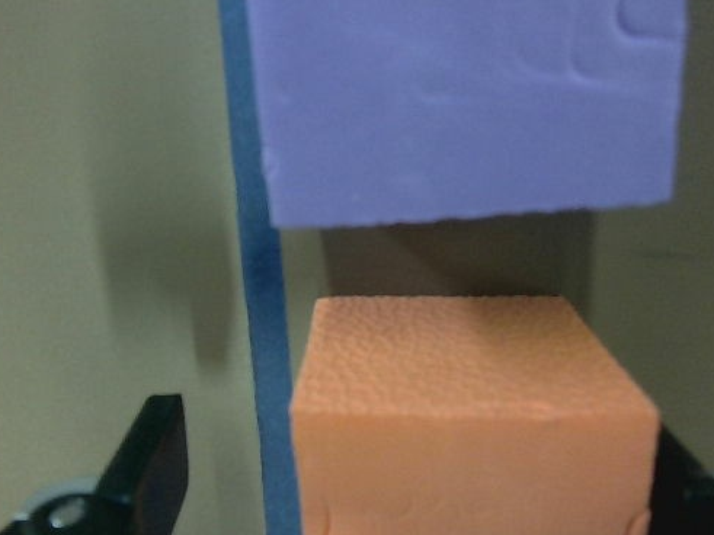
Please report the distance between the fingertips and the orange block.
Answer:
That's about 5.2 centimetres.
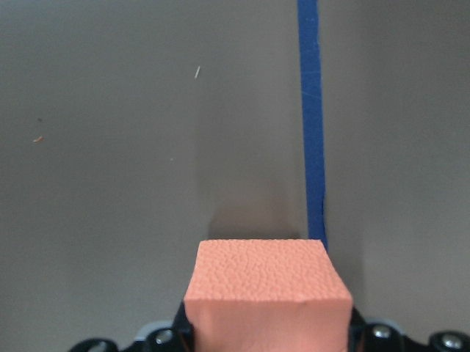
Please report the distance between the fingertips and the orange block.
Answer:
That's about 3.5 centimetres.
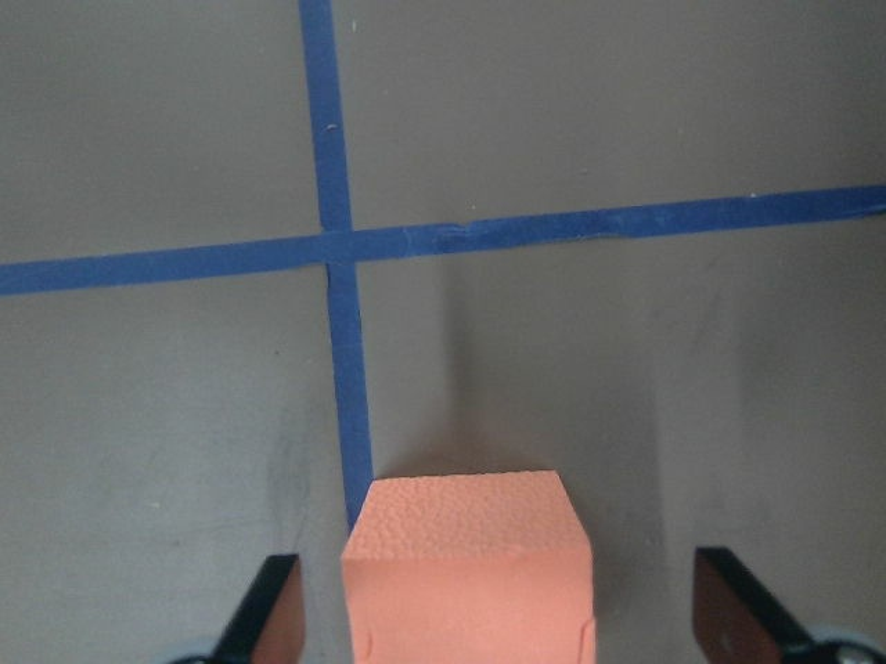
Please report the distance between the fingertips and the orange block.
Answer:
That's about 0.9 centimetres.
